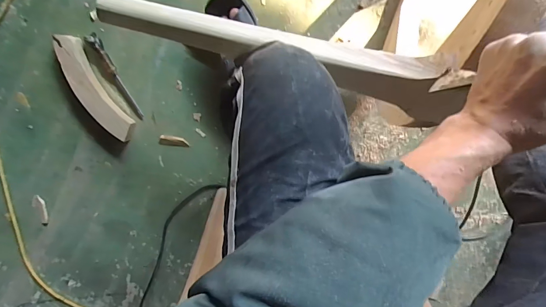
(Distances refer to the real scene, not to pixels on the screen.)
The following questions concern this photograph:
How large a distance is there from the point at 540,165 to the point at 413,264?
19.85 inches

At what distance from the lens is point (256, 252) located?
9.31 inches

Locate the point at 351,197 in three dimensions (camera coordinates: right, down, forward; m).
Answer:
(0.053, 0.030, 0.237)

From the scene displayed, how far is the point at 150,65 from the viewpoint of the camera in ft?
2.68

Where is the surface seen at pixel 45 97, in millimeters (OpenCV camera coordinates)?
(-572, -140, 876)

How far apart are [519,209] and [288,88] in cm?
50.7

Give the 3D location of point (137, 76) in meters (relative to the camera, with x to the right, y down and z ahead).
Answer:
(-0.320, -0.181, 0.821)

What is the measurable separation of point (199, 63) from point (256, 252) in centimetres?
67.1

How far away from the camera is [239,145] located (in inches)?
12.67

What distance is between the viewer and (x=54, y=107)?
888mm

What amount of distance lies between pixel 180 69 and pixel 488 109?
0.69 meters

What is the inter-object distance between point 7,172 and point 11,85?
0.689 feet

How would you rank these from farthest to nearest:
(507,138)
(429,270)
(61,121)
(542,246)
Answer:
(61,121) > (542,246) > (507,138) > (429,270)

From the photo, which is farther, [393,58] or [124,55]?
[124,55]

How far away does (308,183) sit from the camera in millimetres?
294

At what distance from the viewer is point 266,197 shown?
0.967 feet

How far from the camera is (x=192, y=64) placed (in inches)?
32.51

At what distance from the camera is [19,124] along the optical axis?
2.801 feet

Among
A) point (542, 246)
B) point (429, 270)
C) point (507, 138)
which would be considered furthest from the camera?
point (542, 246)

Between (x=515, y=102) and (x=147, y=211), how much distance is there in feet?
2.61

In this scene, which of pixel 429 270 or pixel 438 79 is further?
pixel 438 79

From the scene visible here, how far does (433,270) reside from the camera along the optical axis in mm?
237
